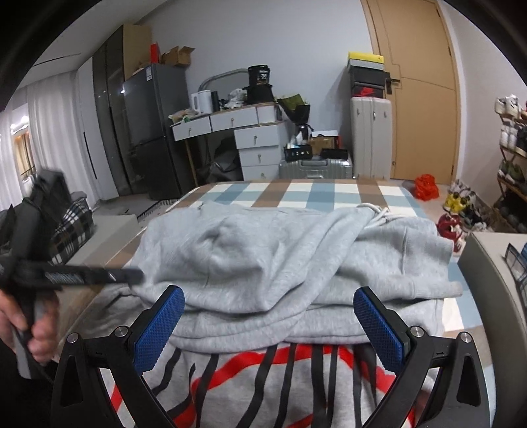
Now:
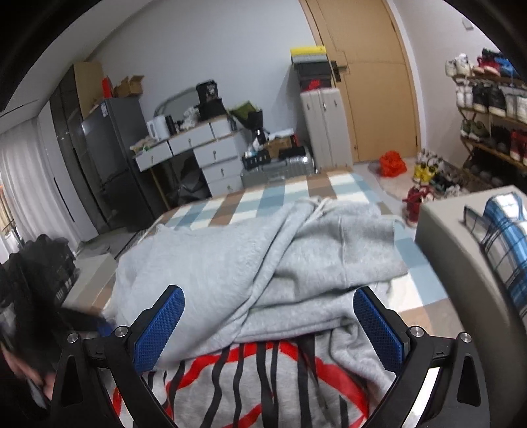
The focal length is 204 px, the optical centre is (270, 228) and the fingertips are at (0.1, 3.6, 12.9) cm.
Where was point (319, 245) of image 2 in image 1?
[382, 251]
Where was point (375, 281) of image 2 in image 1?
[436, 297]
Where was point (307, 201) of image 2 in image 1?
[366, 204]
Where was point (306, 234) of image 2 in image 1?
[369, 238]
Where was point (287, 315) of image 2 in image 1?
[348, 319]
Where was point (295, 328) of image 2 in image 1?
[361, 334]
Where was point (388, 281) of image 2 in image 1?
[442, 300]
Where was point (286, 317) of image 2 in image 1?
[347, 321]
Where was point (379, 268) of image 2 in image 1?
[440, 285]
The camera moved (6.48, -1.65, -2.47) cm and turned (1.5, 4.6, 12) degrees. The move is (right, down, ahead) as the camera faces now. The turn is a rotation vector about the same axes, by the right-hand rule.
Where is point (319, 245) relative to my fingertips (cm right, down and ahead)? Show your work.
Same point in image 1: (382, 251)
Lens distortion: too large to triangulate
Depth by eye ≈ 28.9 cm
Right of the camera ≈ 7.3 cm
Down from the camera ≈ 2.4 cm
Offset = (right, down, depth) − fingertips = (7.3, 2.4, 28.9) − (0.1, 3.6, 12.9) = (7.2, -1.2, 16.0) cm
Between the fingers? no
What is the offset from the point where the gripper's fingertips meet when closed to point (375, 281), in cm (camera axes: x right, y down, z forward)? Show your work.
Same point in image 1: (436, 297)
Lens distortion: too large to triangulate
Depth by eye ≈ 20.2 cm
Right of the camera ≈ 11.9 cm
Down from the camera ≈ 5.9 cm
Offset = (right, down, depth) − fingertips = (11.9, 5.9, 20.2) − (0.1, 3.6, 12.9) = (11.8, 2.3, 7.3) cm
Between the fingers? no
